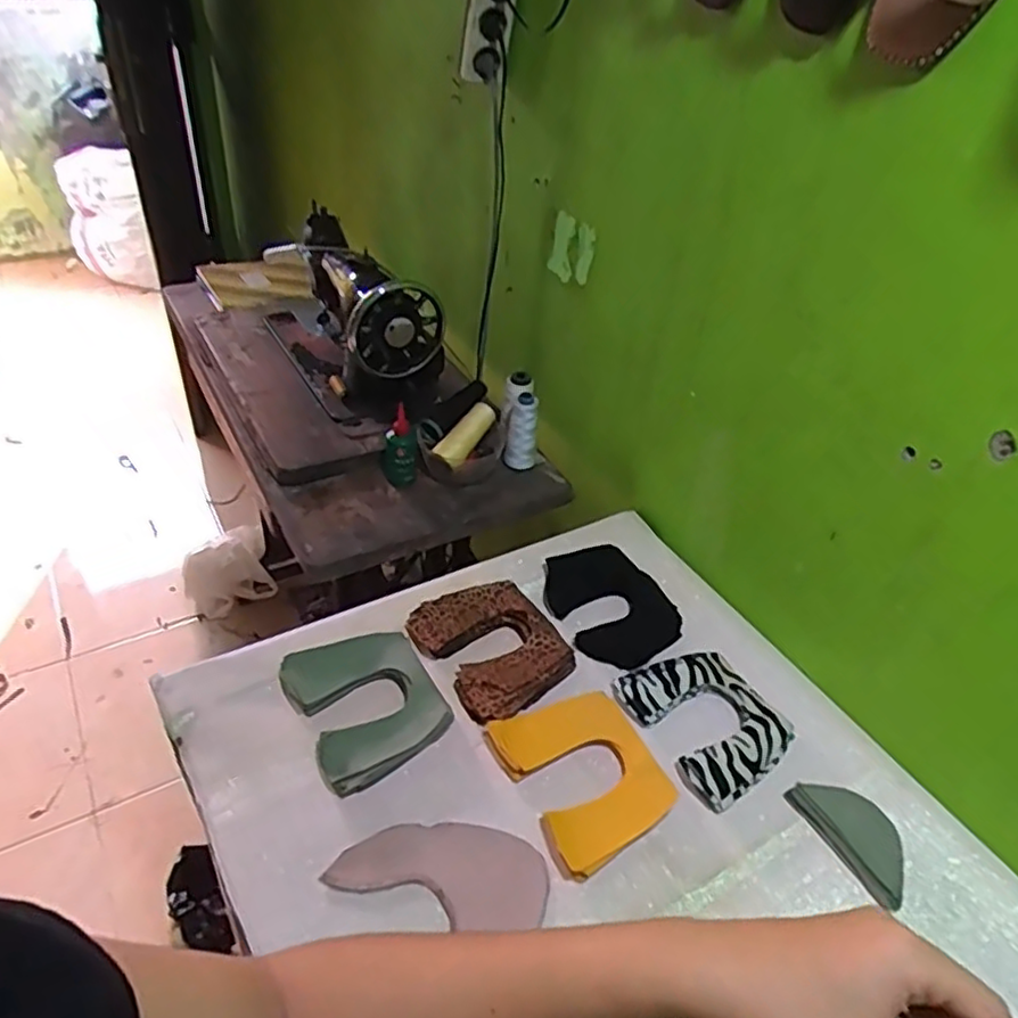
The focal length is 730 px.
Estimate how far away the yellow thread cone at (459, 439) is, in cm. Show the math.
Edge pixels: (493, 409), (442, 461)
Physical size ≈ 10.1 cm
Apparent size = √((493 − 442)² + (461 − 409)²) = 73 px
Distance = focal length × physical size ÷ apparent size = 730 × 10.1 ÷ 73 = 101.0 cm
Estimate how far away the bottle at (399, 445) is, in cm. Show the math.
Edge pixels: (401, 403), (398, 488)
Physical size ≈ 11.4 cm
Apparent size = √((401 − 398)² + (488 − 403)²) = 85 px
Distance = focal length × physical size ÷ apparent size = 730 × 11.4 ÷ 85 = 97.9 cm
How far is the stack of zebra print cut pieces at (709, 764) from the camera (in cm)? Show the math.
Edge pixels: (634, 669), (743, 796)
Physical size ≈ 16.8 cm
Apparent size = √((743 − 634)² + (796 − 669)²) = 167 px
Distance = focal length × physical size ÷ apparent size = 730 × 16.8 ÷ 167 = 73.4 cm
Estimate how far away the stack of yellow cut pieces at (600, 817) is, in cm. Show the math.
Edge pixels: (495, 721), (586, 878)
Physical size ≈ 16.8 cm
Apparent size = √((586 − 495)² + (878 − 721)²) = 181 px
Distance = focal length × physical size ÷ apparent size = 730 × 16.8 ÷ 181 = 67.8 cm
